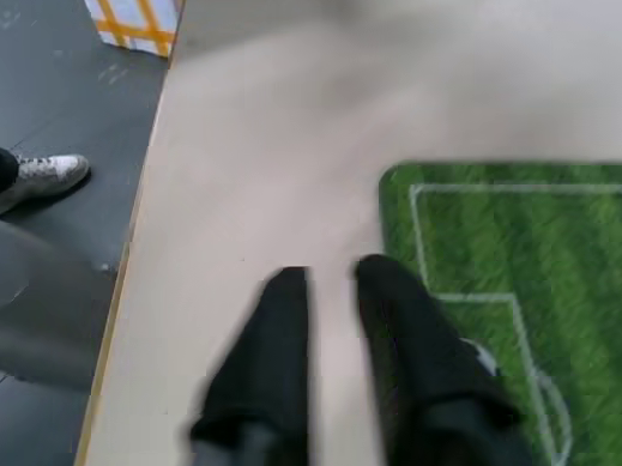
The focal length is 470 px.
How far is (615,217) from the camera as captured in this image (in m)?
0.18

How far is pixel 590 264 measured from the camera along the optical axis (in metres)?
0.17

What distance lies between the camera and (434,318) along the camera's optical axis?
73 millimetres

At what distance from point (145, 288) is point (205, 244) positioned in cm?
2.6

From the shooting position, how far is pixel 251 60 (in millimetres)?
235

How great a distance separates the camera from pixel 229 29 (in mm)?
249

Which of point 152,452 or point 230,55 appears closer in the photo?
point 152,452

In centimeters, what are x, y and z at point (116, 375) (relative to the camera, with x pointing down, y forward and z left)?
(4.5, 15.0, 6.2)

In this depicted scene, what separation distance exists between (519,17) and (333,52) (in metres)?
0.11

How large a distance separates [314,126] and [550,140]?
0.10 meters

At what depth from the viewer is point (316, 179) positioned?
19.3cm

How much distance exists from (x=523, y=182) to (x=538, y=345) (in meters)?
0.07

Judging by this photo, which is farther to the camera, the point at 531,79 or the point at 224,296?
the point at 531,79

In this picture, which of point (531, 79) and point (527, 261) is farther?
point (531, 79)

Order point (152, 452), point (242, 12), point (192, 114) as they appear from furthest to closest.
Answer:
point (242, 12) → point (192, 114) → point (152, 452)

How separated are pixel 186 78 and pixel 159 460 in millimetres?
167

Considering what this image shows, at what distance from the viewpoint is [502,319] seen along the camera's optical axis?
15.7 centimetres

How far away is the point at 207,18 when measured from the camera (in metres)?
0.26

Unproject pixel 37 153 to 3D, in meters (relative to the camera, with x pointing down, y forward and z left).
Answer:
(-0.197, 1.175, 0.678)

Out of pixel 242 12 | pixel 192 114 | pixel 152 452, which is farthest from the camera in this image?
pixel 242 12

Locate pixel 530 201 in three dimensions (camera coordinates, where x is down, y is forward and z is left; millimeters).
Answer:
(-12, 183, -85)

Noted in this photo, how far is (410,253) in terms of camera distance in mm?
171

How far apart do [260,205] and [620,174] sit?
0.15 metres
